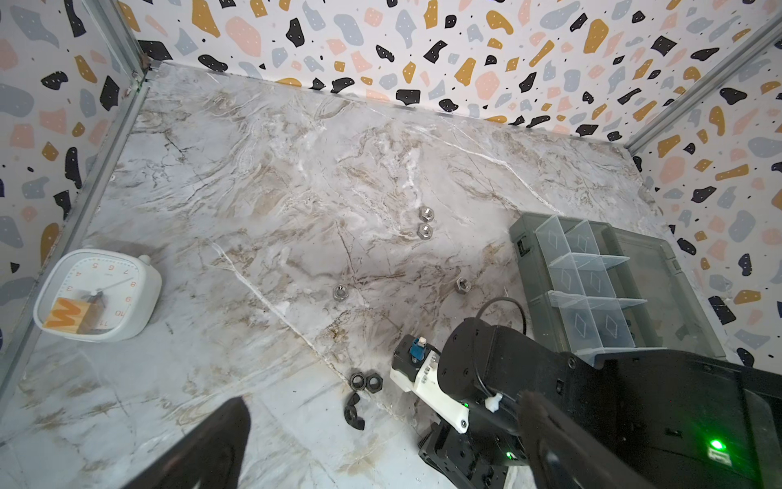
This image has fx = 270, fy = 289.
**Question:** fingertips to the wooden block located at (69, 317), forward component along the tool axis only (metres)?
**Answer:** 0.166 m.

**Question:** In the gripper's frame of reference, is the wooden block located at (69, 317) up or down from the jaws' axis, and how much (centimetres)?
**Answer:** Down: 8.6 cm.

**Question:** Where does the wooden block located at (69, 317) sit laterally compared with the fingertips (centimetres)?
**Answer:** Left: 31.7 cm.

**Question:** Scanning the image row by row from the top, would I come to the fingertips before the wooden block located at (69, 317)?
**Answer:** No.

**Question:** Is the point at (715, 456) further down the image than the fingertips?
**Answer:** Yes.

